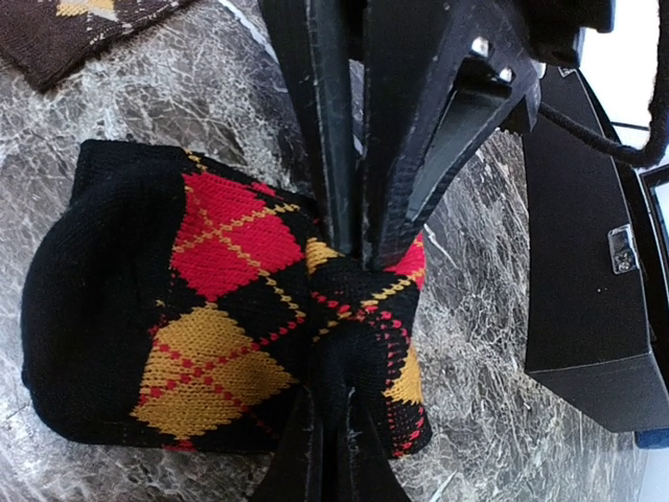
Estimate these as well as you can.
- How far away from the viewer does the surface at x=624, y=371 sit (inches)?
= 5.5
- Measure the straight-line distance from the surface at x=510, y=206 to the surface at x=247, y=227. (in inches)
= 7.7
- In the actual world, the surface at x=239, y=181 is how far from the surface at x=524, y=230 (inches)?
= 8.1
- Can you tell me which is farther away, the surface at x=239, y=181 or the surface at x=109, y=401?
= surface at x=239, y=181
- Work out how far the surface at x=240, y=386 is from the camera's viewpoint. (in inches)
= 3.4
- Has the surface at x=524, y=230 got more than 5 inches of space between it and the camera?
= yes
